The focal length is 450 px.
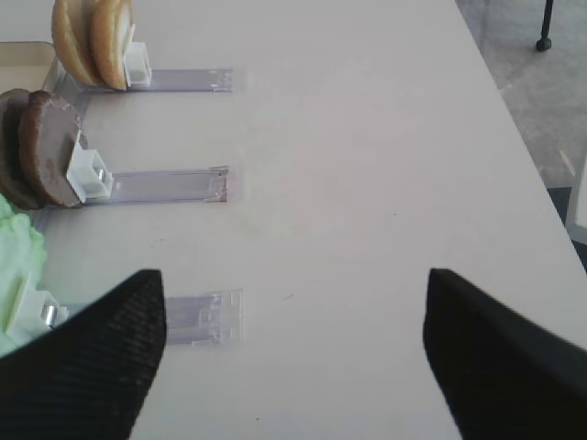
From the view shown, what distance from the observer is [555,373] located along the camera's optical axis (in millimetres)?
69

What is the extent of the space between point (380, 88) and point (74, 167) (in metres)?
0.315

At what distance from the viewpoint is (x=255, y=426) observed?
0.285 meters

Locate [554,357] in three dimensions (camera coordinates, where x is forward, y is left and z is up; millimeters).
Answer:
(75, -43, -25)

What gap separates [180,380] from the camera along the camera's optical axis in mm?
300

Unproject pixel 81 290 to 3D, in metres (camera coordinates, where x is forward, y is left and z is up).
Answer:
(0.338, 0.161, -0.063)

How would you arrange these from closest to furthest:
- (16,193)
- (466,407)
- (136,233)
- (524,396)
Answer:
(524,396), (466,407), (16,193), (136,233)

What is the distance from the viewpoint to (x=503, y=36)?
204.1cm

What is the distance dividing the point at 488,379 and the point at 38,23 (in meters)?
0.629

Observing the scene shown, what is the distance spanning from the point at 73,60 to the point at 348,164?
273 millimetres

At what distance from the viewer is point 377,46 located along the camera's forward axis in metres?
0.540

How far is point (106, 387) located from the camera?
0.291 feet

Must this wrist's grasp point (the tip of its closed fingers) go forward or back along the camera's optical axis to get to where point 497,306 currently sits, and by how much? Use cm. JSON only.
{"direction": "back", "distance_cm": 2.6}

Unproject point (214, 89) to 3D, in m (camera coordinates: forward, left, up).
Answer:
(0.482, 0.088, 0.125)

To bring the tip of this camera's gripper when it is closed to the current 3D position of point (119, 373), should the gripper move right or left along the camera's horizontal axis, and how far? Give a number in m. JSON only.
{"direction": "left", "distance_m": 0.037}

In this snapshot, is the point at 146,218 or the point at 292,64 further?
the point at 292,64

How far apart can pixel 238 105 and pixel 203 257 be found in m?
0.183

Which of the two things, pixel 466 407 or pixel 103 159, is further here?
pixel 103 159

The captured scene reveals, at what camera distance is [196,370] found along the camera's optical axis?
0.998 feet

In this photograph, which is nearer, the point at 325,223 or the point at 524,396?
the point at 524,396

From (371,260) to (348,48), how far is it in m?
0.292

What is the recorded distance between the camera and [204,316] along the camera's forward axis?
0.328 m

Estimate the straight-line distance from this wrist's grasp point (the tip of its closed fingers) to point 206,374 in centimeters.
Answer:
21.0

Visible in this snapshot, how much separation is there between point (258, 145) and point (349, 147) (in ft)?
0.293

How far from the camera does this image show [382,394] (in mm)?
299

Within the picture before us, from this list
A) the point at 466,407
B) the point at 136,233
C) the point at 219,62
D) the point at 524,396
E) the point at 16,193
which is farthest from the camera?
the point at 219,62

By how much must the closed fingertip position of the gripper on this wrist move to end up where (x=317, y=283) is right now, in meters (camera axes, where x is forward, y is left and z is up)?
(0.224, -0.017, -0.035)
